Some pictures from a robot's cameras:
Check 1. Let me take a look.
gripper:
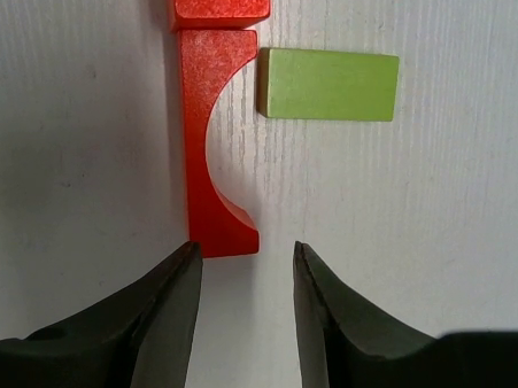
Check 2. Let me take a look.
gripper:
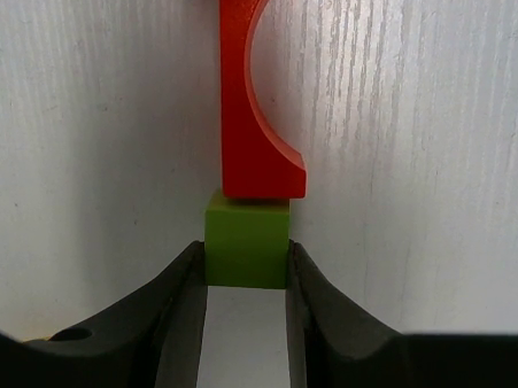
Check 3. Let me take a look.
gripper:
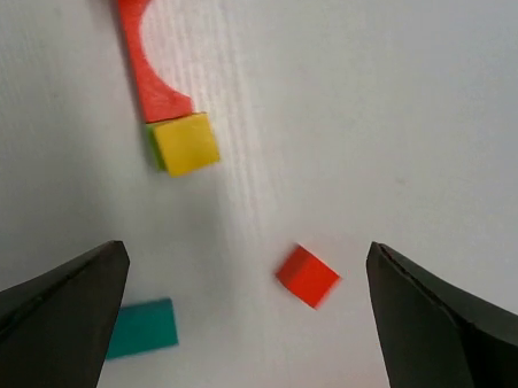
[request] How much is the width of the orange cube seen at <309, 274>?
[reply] 36 mm.
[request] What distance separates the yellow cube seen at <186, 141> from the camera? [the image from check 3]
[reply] 204 mm.
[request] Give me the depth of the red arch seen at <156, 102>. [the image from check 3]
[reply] 222 mm.
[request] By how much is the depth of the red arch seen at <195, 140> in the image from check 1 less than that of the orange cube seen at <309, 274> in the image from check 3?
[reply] 118 mm.
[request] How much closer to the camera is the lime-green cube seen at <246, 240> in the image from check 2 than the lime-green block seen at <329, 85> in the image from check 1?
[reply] 29 mm.
